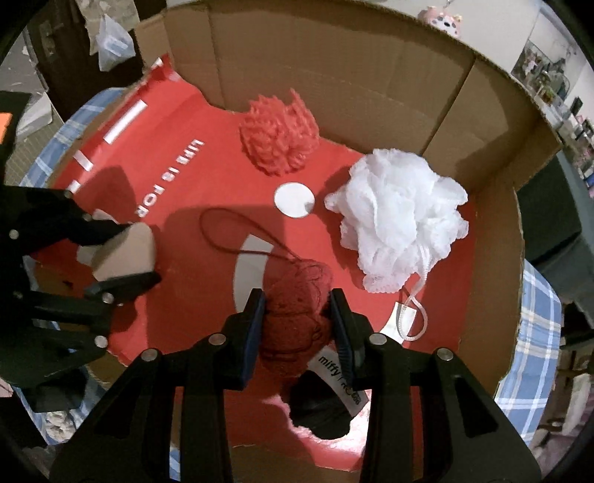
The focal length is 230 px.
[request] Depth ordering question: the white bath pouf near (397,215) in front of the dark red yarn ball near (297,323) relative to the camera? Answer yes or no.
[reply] No
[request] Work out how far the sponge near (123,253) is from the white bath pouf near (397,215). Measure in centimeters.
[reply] 17.3 centimeters
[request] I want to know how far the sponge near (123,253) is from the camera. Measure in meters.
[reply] 0.120 meters
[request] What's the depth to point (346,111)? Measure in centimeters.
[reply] 17.2 centimeters
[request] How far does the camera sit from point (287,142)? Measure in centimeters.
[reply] 15.1 centimeters
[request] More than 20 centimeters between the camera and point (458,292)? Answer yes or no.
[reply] No
